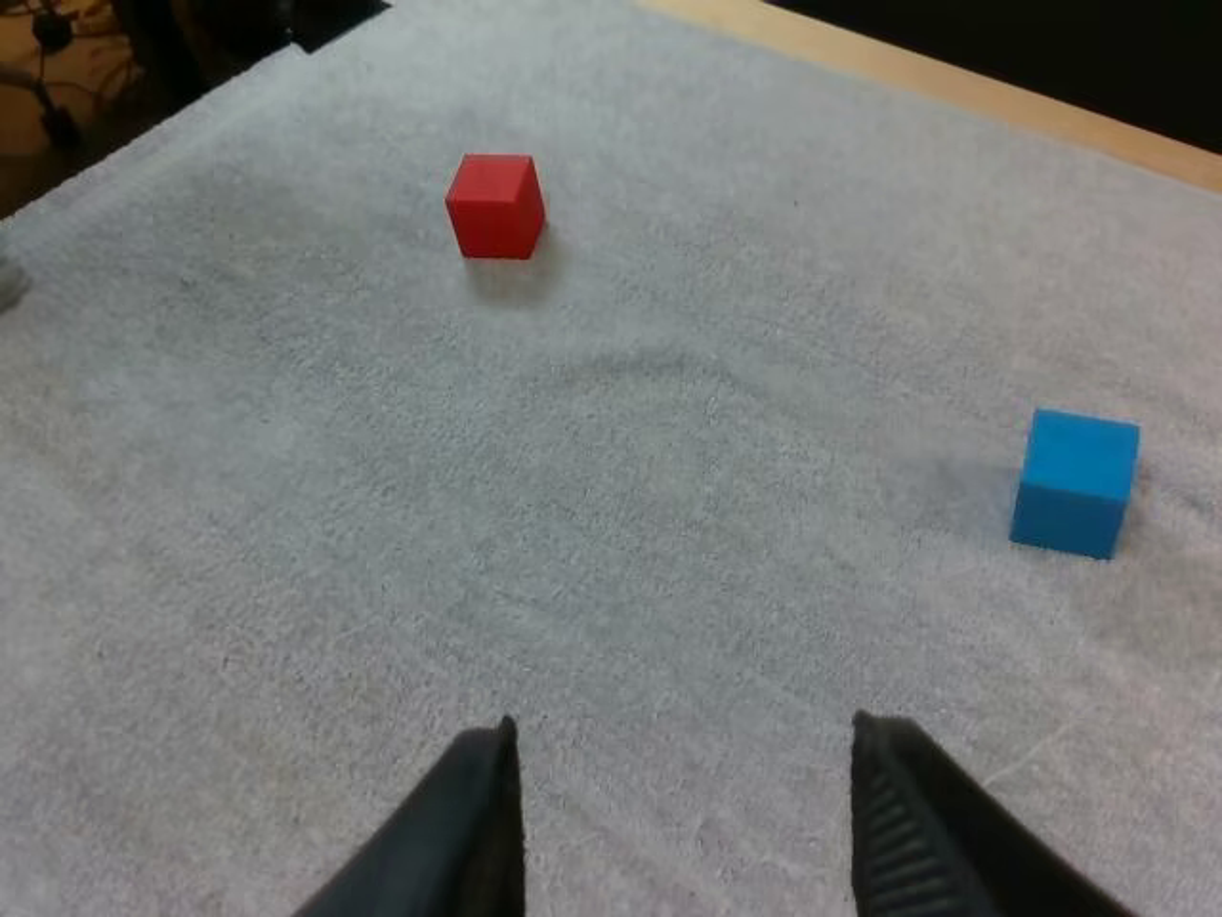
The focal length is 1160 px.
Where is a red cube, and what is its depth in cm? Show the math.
Location: (493, 201)
Edge pixels: (494, 155), (494, 256)
Span in pixels = 256 - 155 = 101 px
Actual span: about 5.3 cm
Depth = focal length * actual span / span in pixels = 1160 * 5.3 / 101 = 60.9 cm
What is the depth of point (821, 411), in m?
0.54
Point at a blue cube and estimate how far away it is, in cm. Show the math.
Location: (1079, 467)
Edge pixels: (1062, 551), (1089, 416)
Span in pixels = sqrt((1089 - 1062)^2 + (551 - 416)^2) = 138 px
Actual span: about 5.5 cm
Depth = focal length * actual span / span in pixels = 1160 * 5.5 / 138 = 46.2 cm
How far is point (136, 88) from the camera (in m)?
2.43
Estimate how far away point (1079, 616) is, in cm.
45.3
